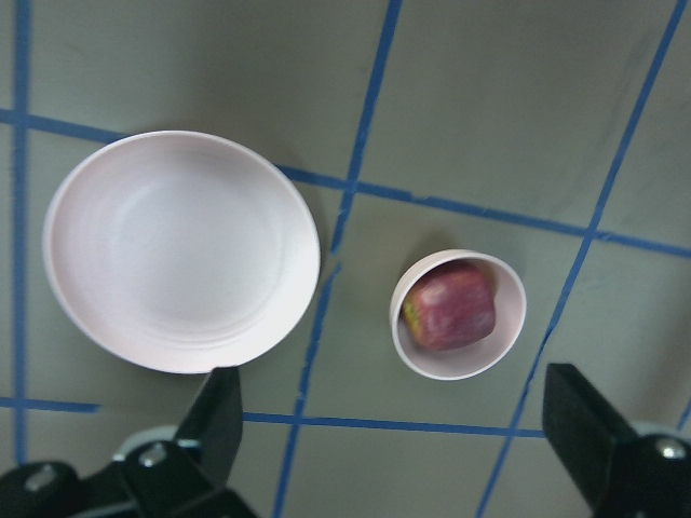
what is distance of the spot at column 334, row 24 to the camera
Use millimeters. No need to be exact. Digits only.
370
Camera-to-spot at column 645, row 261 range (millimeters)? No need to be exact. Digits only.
513
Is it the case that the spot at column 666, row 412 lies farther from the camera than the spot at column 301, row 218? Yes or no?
Yes
